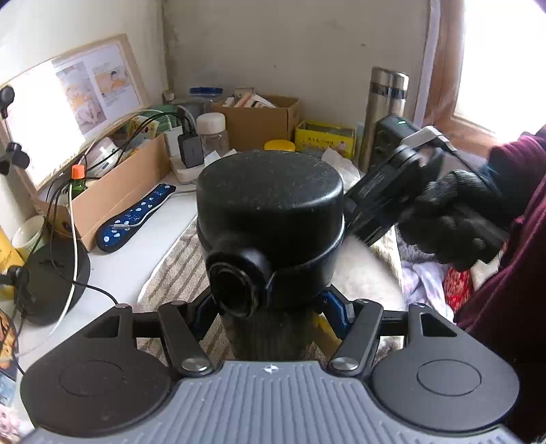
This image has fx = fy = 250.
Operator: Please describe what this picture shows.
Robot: A black gripper is positioned at a large black-topped cylindrical object over a striped cloth, with a robotic arm at the right and assorted items in the background.
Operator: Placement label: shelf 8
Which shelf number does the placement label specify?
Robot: The placement label specifies shelf 8.
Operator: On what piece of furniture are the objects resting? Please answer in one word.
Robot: Table
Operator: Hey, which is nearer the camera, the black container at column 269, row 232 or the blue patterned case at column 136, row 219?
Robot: black container
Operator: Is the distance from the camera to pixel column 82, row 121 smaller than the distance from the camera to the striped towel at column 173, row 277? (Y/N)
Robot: N
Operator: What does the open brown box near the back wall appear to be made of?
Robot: Brown cardboard
